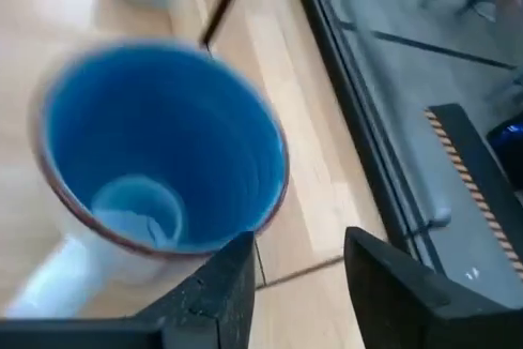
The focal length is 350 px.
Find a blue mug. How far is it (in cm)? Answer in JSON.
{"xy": [159, 145], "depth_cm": 16.9}
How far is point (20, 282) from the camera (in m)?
0.17
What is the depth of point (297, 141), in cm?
37.1
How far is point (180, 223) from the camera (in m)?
0.18
